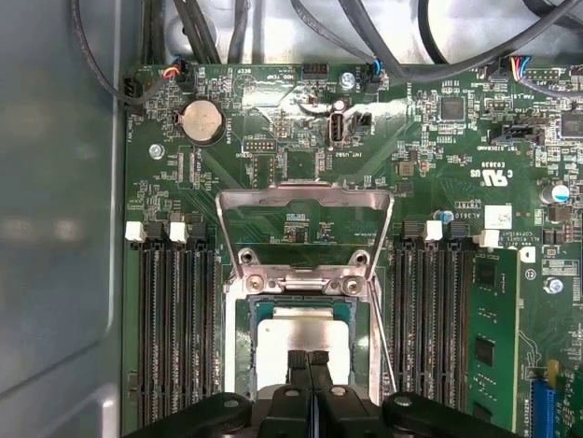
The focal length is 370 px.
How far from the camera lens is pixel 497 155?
0.593ft

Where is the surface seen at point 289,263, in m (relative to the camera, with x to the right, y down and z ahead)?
(-0.001, 0.022, 0.181)

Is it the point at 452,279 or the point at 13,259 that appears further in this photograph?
the point at 452,279

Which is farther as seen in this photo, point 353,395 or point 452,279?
point 452,279

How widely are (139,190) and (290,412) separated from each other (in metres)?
0.13

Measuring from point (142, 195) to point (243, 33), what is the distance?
10.3 cm

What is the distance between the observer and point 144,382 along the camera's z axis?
0.589 feet

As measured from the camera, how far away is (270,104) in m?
0.18

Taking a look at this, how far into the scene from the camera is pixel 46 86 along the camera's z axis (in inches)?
5.11

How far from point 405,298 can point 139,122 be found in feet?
0.52

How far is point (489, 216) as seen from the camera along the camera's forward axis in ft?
0.59

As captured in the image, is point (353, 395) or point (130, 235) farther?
point (130, 235)

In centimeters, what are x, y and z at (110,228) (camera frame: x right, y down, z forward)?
(-8.7, 0.4, 17.6)

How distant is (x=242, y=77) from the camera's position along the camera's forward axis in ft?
0.61

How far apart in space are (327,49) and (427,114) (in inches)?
2.47

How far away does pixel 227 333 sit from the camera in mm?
179

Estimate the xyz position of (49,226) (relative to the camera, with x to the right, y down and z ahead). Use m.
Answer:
(-0.088, 0.003, 0.133)

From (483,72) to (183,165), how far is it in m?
0.15

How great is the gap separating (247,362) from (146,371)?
0.165ft

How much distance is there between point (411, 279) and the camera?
6.98 inches

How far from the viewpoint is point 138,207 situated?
184 mm
